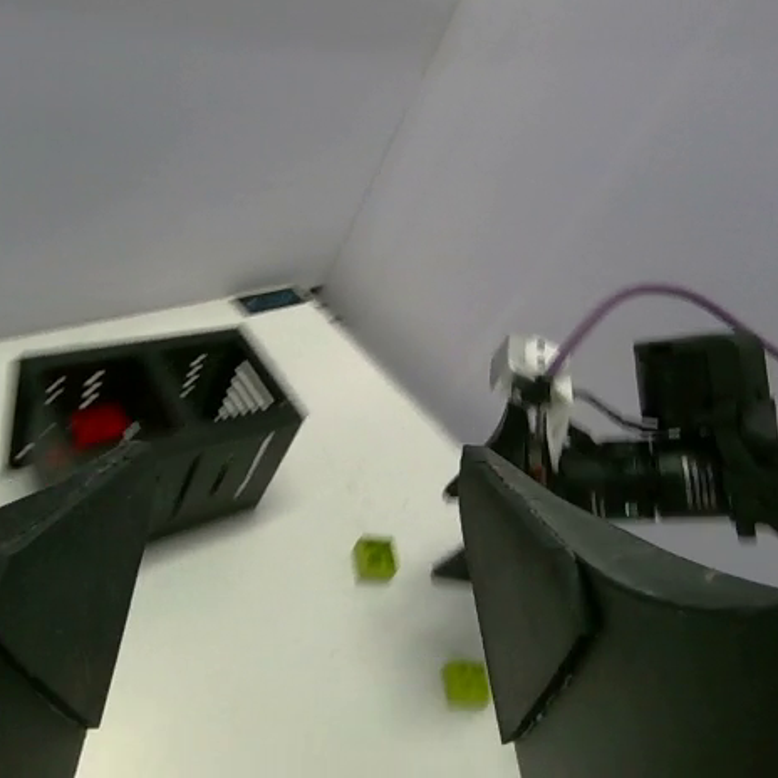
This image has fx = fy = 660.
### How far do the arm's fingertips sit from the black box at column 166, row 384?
roughly 35.6 cm

